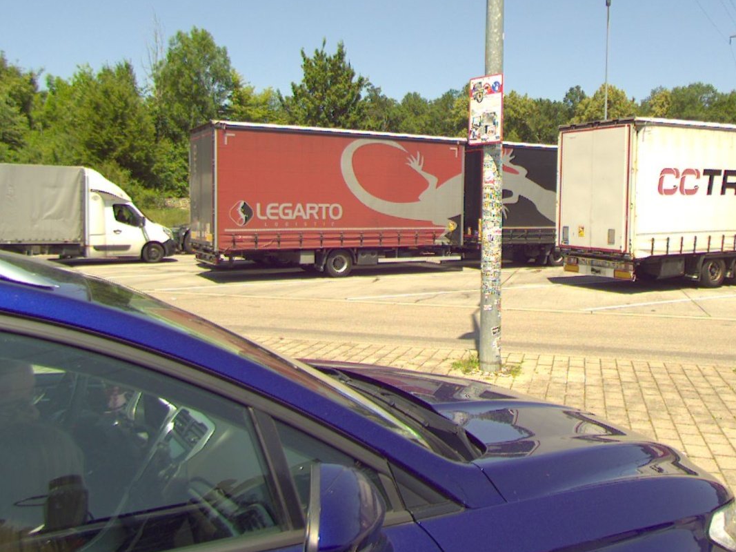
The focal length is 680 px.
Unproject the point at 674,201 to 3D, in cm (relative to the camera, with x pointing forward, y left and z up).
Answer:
(1620, -752, 176)

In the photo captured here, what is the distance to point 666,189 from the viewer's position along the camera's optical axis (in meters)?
16.1

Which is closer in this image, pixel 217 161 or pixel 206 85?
pixel 217 161

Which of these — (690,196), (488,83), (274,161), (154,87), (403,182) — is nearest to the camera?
(488,83)

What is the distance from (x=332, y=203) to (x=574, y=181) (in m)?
6.57

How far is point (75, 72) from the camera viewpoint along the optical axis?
1750 inches

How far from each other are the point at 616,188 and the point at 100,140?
2957cm

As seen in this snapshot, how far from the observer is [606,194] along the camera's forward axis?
15.9 m

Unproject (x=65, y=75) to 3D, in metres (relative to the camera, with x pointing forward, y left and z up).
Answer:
(45.65, 20.10, 12.84)

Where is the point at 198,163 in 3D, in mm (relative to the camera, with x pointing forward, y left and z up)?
(18364, 4531, 2929)

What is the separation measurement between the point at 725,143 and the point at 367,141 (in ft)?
31.3

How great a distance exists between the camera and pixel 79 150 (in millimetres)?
37578

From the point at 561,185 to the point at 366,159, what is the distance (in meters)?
5.55

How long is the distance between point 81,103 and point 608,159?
30.0 meters

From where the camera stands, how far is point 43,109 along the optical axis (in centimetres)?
4413

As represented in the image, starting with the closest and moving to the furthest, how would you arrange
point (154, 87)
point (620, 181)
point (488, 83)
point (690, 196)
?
point (488, 83) < point (620, 181) < point (690, 196) < point (154, 87)

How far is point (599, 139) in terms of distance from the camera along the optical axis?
52.7 ft

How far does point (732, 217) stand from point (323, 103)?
3181 cm

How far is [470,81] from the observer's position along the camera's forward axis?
6.47 m

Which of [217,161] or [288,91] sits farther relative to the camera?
[288,91]

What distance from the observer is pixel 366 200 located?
769 inches

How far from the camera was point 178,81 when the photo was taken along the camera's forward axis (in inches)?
1582

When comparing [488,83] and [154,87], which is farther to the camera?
[154,87]
